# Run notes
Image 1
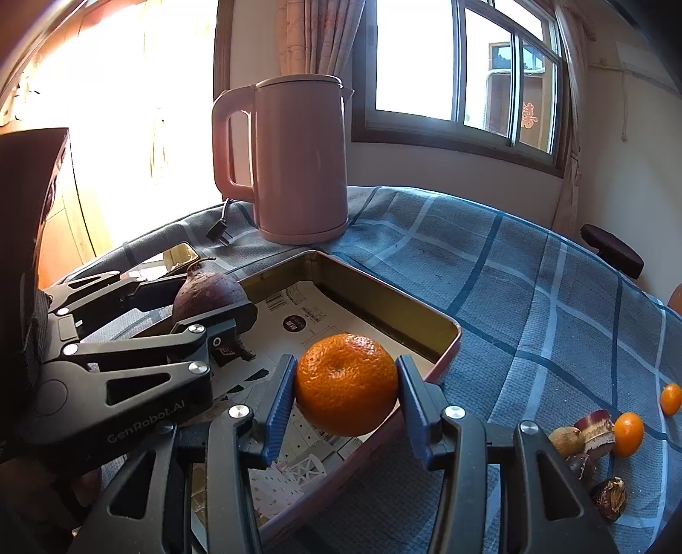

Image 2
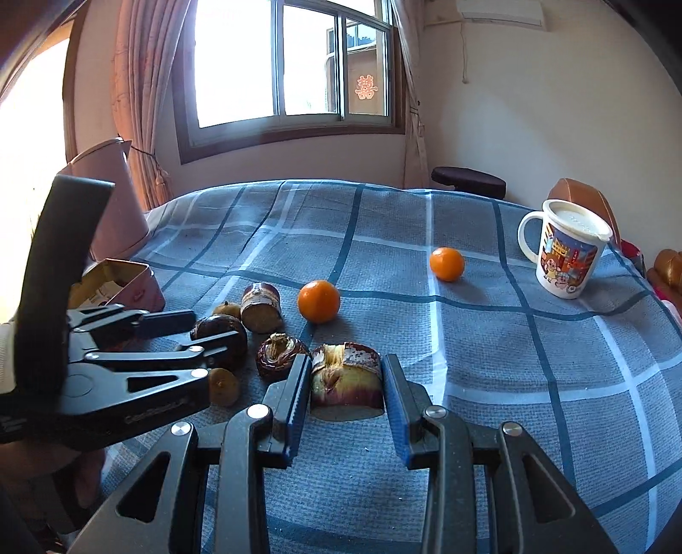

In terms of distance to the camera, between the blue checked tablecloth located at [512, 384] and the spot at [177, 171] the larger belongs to the spot at [177, 171].
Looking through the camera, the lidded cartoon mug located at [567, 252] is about 20.1 cm away.
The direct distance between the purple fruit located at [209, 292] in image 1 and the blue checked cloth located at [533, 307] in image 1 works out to 28.5 cm.
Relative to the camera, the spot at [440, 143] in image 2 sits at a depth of 202.4 cm.
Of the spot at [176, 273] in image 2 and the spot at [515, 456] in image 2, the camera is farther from the spot at [176, 273] in image 2.
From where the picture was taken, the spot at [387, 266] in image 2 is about 28.6 cm away.
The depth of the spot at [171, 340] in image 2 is 19.7 cm.
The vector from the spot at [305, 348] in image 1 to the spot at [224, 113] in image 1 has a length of 30.5 cm.
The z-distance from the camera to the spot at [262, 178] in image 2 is 126.1 cm.
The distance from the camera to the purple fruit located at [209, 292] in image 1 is 13.2 cm.
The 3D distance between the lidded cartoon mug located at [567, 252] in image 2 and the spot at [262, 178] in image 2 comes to 138.1 cm.
